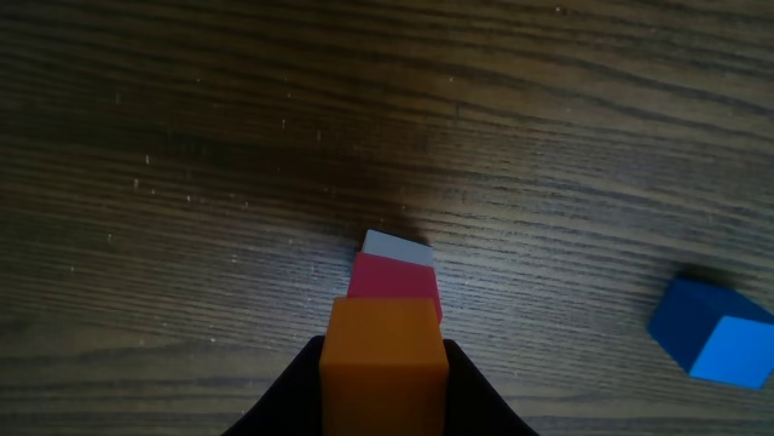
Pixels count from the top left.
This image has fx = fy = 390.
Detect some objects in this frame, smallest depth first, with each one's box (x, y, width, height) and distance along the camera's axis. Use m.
- red cube: [347, 252, 96, 71]; 0.123 m
- blue cube: [648, 279, 126, 110]; 0.132 m

